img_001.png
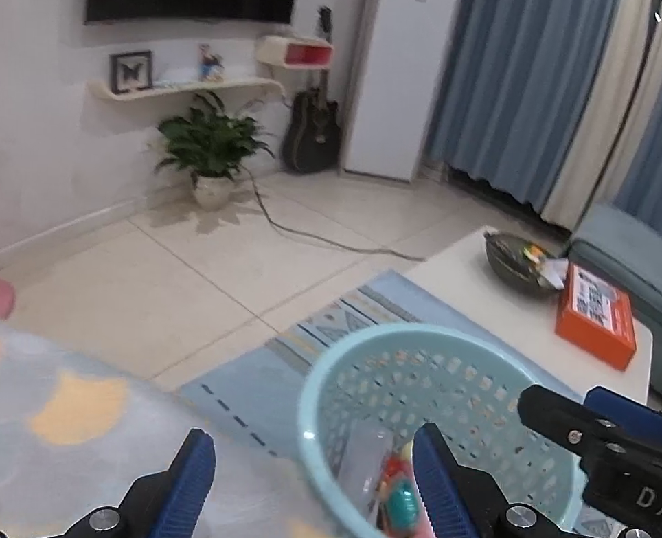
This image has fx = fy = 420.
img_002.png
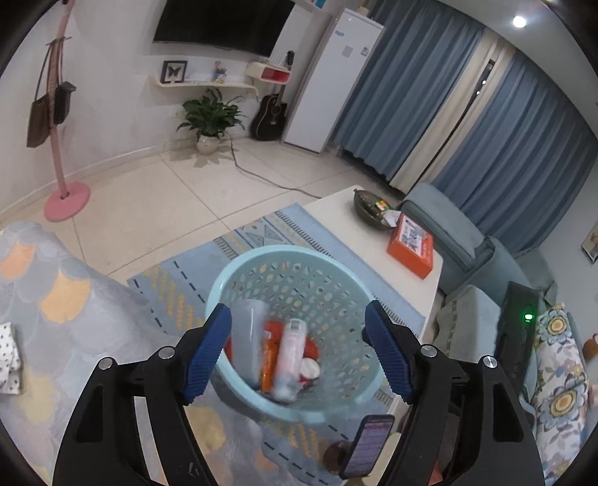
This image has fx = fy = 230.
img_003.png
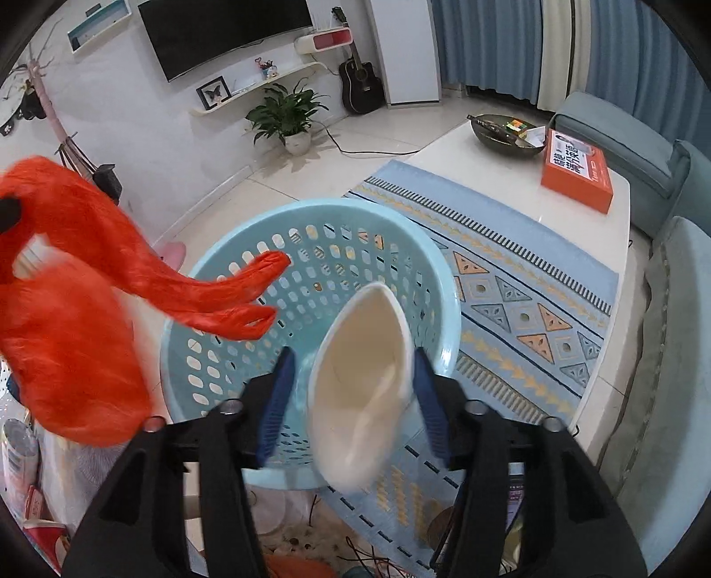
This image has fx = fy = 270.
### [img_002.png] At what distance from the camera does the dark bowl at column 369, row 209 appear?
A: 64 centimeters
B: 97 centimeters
B

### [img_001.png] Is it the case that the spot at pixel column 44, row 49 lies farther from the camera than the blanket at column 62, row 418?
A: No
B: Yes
B

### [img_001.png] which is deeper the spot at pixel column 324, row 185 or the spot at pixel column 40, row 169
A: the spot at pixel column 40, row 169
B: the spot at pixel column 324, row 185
B

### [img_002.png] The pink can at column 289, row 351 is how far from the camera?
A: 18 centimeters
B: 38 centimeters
B

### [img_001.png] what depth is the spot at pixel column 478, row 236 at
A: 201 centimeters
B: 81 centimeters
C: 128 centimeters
C

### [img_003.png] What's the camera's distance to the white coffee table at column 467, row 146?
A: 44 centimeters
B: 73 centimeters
B

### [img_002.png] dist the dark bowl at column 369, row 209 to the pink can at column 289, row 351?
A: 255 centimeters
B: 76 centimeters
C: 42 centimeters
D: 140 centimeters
B

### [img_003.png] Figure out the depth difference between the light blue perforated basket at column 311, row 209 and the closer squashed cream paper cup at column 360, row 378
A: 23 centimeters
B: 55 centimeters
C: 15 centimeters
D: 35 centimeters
C

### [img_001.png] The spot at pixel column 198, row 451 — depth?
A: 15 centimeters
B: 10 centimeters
B

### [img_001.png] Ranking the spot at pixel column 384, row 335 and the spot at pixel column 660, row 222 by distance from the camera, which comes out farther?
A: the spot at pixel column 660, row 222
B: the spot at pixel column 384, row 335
A

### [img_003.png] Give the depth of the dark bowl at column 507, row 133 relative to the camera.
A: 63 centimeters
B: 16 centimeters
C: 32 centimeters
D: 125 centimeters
A

